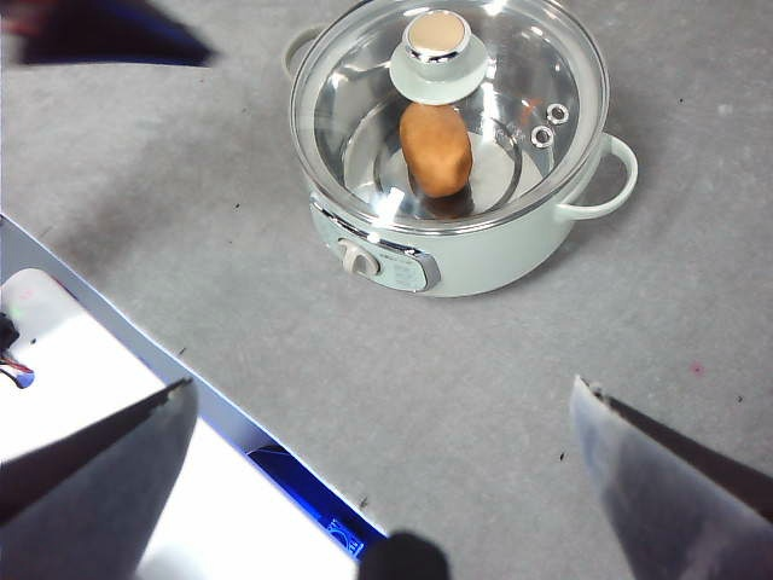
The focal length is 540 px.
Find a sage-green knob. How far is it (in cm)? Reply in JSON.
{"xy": [435, 50], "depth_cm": 36.1}
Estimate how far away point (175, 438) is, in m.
0.115
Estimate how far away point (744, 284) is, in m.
0.469
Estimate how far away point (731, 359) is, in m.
0.448
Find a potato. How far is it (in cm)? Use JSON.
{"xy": [435, 148], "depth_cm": 43.6}
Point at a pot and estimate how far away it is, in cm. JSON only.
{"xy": [484, 261], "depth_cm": 41.6}
